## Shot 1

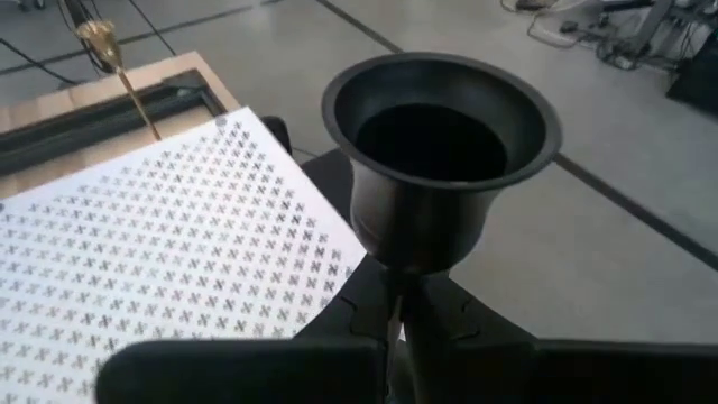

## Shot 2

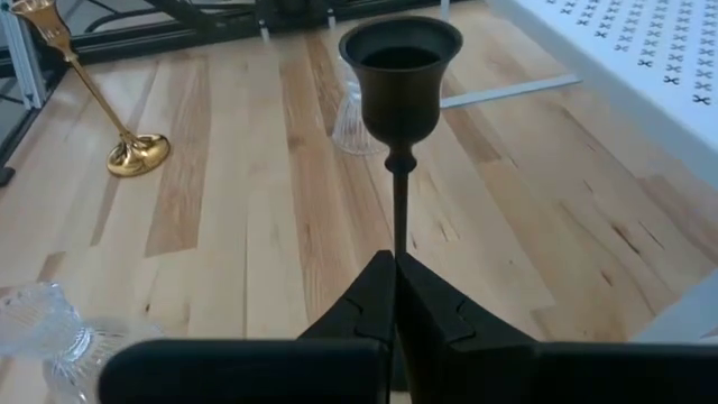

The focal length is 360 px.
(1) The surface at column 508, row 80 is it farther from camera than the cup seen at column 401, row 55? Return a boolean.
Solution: True
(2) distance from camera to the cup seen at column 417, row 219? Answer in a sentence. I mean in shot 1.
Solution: The depth of the cup seen at column 417, row 219 is 0.070m.
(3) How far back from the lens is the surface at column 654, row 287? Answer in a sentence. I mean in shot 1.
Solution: The range from the camera to the surface at column 654, row 287 is 1.264m.
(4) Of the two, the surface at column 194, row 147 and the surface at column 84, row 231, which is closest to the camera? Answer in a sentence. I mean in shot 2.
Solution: Of the two, the surface at column 194, row 147 and the surface at column 84, row 231, the one nearest the camera is the surface at column 84, row 231.
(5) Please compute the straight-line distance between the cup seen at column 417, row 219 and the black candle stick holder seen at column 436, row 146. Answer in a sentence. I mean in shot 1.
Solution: The cup seen at column 417, row 219 and the black candle stick holder seen at column 436, row 146 sit about 0.030m from each other.
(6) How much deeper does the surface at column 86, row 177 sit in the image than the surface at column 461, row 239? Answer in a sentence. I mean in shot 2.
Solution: Measured from the camera, the surface at column 86, row 177 sits behind the surface at column 461, row 239 by 0.086m.
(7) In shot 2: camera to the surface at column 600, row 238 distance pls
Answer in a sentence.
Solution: The surface at column 600, row 238 appears at a camera distance of 0.285m.
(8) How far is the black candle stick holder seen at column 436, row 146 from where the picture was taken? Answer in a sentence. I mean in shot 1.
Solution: Seen from the camera, the black candle stick holder seen at column 436, row 146 lies at a depth of 0.093m.
